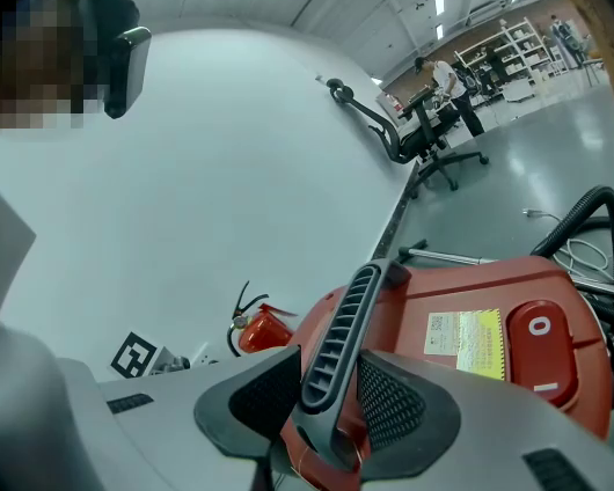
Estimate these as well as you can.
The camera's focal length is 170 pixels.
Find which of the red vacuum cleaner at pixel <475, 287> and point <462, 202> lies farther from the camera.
It's point <462, 202>.
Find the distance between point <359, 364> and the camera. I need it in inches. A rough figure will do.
3 inches.
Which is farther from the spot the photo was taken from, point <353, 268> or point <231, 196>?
Point <353, 268> is further.
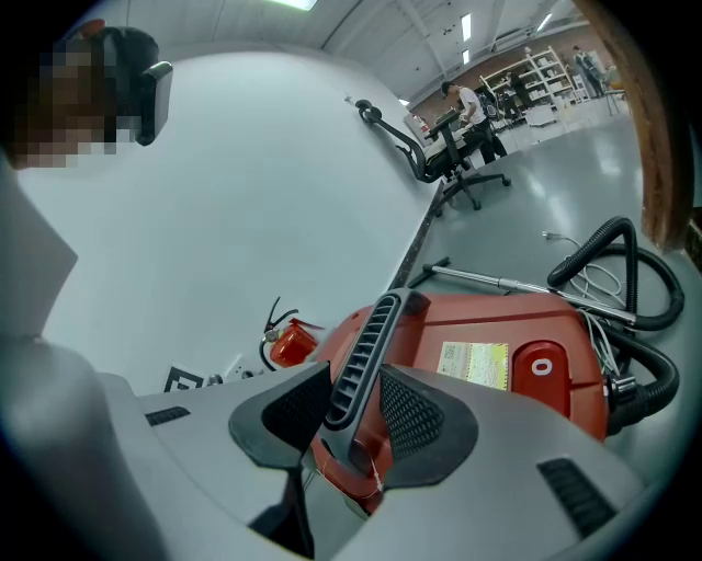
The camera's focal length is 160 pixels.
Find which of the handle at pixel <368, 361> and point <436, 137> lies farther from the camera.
It's point <436, 137>.
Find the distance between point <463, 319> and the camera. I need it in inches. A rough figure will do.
5 inches.
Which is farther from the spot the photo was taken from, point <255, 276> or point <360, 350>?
Point <255, 276> is further.
